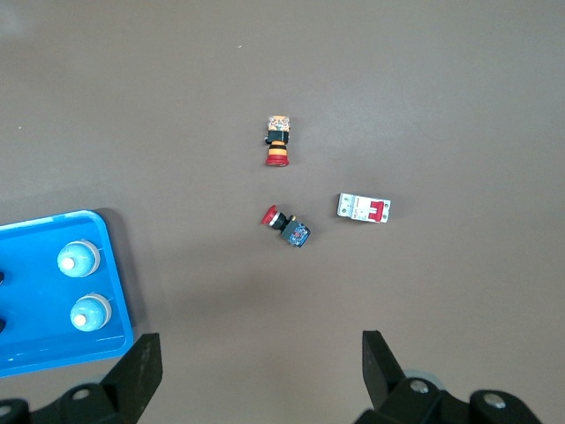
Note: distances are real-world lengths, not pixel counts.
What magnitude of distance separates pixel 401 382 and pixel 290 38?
1.833 ft

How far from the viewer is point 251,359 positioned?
61.8 cm

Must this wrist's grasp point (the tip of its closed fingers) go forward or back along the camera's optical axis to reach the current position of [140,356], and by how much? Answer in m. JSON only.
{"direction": "back", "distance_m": 0.036}

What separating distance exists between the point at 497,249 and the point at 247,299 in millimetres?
440

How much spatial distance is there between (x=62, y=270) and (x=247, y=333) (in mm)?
328

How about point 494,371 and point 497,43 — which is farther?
point 494,371

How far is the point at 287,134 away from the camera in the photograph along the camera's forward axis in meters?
0.549

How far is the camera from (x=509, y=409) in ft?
0.301

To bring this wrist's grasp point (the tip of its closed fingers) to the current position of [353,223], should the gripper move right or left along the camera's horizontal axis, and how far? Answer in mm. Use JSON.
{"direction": "right", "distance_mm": 129}

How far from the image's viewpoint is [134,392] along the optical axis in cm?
12.2

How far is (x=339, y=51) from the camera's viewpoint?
0.553 metres

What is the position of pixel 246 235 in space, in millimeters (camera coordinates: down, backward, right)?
(38, -593, -65)

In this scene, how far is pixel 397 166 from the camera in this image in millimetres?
571

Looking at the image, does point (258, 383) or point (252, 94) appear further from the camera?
point (258, 383)

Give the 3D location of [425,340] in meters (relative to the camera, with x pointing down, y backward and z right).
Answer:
(0.226, -0.602, 0.251)

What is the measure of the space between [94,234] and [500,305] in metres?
0.720

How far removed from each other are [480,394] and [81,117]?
2.182ft

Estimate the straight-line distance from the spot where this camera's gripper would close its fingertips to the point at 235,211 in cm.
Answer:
43.6

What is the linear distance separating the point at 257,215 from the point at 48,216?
0.345 meters

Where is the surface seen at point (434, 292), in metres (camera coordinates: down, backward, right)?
(0.138, -0.592, 0.262)

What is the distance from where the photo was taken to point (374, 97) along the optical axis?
1.836 ft

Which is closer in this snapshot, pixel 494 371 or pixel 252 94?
pixel 252 94

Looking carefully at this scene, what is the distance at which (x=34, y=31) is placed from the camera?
56.6 cm

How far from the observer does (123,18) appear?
55.9 cm

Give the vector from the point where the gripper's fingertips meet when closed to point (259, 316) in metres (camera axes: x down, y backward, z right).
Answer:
(0.124, -0.445, -0.033)
